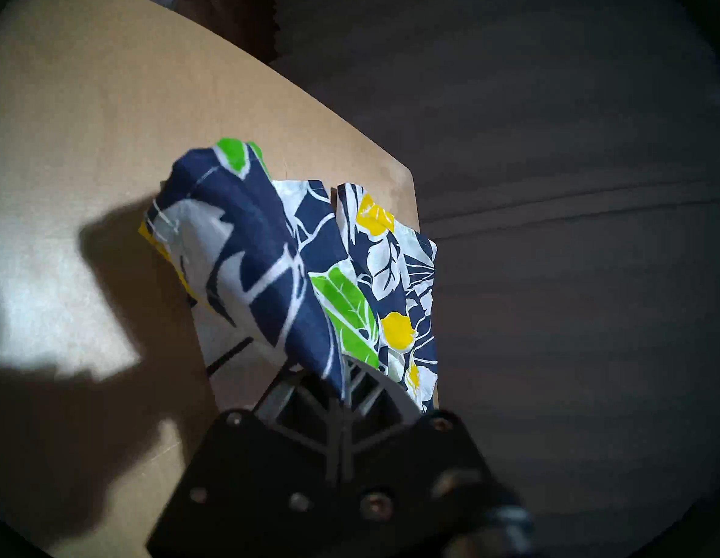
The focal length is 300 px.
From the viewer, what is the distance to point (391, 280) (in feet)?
1.167

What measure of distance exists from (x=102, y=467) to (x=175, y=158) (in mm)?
159

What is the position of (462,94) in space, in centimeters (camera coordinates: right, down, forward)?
(36.5, -64.7, 97.9)

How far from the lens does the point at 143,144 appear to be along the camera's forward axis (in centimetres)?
13.4

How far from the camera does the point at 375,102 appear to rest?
1.124 m

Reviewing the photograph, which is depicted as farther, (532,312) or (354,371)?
(532,312)

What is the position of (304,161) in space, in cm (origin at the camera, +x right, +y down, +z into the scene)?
(-5.0, -10.6, 26.0)

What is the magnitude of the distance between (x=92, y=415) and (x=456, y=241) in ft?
3.481

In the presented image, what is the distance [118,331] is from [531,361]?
1.120 m

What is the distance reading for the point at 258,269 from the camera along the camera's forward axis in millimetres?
87

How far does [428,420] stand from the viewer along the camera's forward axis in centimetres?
7.7

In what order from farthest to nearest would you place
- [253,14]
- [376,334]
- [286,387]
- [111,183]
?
[253,14]
[376,334]
[111,183]
[286,387]

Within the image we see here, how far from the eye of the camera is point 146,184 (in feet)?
0.441

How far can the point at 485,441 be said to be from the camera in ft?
3.385

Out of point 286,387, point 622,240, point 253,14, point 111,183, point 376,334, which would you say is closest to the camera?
point 286,387

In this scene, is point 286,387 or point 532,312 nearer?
point 286,387

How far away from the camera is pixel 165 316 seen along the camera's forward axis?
13.9 centimetres

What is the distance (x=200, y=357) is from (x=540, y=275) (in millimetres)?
1036

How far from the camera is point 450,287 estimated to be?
1068mm

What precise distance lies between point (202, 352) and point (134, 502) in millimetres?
81

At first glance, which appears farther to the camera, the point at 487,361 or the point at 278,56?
the point at 278,56

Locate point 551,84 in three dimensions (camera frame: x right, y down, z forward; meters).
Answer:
(0.633, -0.634, 0.848)

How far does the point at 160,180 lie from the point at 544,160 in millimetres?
1078
